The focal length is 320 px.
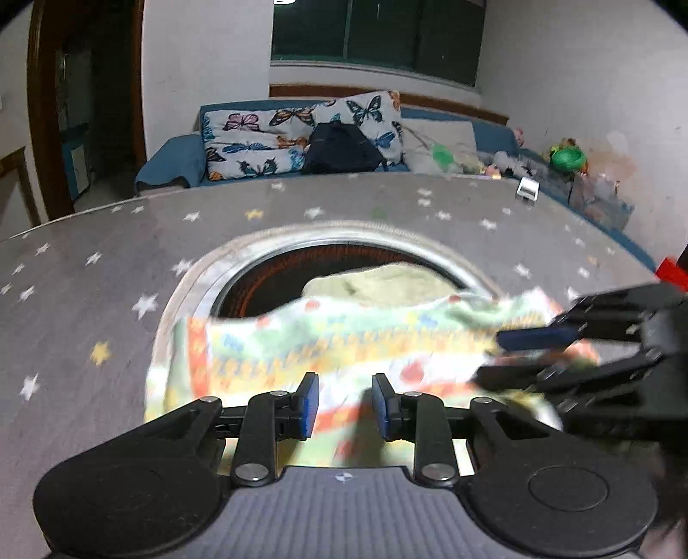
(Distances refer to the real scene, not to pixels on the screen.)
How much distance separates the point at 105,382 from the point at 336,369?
164 mm

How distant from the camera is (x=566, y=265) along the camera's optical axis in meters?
0.359

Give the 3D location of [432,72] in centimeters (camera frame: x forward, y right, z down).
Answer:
(232.1, 81.6, -215.1)

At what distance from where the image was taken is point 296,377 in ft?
0.612

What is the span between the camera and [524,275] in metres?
0.322

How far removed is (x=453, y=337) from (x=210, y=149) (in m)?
1.633

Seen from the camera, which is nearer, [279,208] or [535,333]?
[535,333]

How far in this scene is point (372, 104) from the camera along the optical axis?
1.605 meters

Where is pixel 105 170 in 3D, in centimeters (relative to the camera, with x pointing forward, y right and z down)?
(254.9, -264.4, -146.5)

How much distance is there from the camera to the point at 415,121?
1.729m

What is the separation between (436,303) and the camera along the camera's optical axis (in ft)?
0.787

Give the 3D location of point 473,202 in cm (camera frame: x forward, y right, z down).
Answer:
(48.9, 21.6, -17.0)

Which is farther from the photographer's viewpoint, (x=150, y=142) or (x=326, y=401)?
(x=150, y=142)

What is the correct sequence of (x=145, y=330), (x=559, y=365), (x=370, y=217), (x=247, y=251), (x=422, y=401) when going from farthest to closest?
(x=370, y=217) > (x=247, y=251) > (x=145, y=330) > (x=559, y=365) > (x=422, y=401)

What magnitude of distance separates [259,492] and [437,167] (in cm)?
195.4

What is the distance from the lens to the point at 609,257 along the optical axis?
0.414 m

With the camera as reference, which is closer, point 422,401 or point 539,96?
point 422,401

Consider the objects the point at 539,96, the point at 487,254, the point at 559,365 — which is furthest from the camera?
the point at 539,96

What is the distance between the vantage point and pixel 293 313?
21.0 cm

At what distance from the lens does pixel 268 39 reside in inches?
53.41

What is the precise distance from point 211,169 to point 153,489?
1.645 metres

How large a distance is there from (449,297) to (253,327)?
148 mm

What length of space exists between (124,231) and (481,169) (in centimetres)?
192.5
